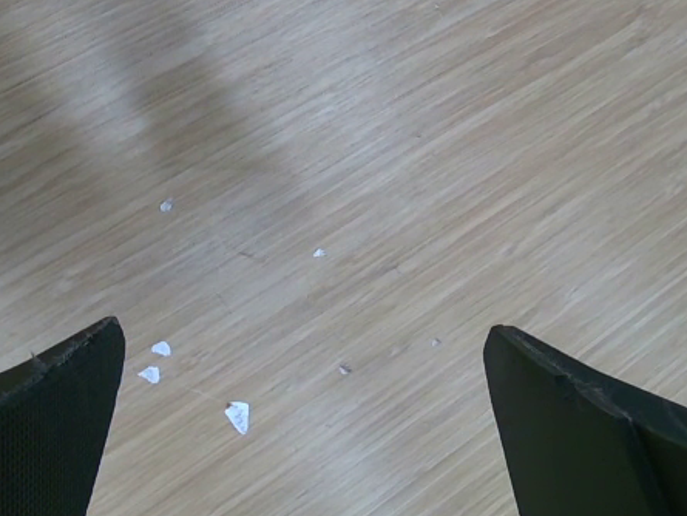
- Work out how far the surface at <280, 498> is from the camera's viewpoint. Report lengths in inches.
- 10.2 in
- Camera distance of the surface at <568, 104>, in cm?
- 25.9 cm
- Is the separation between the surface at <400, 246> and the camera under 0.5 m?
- yep
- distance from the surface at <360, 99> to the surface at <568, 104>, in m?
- 0.101 m
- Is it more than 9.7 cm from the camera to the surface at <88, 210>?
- yep
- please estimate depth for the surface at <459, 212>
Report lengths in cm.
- 25.1 cm
